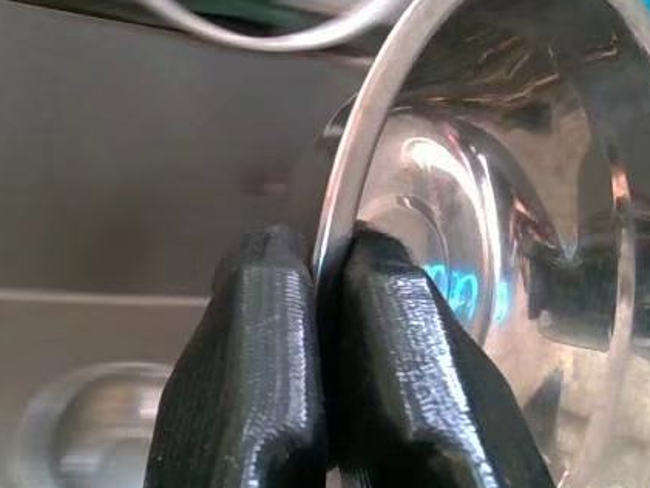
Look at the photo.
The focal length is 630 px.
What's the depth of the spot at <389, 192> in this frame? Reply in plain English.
It's about 15.5 cm away.
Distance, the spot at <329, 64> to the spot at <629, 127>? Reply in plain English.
roughly 24.6 cm
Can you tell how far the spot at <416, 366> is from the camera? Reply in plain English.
Looks like 6.5 cm.
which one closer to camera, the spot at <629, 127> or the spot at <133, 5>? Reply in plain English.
The spot at <629, 127>.
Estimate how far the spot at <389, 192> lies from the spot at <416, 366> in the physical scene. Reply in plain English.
Close to 9.3 cm.
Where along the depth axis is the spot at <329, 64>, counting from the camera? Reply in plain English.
I'd estimate 38.7 cm.
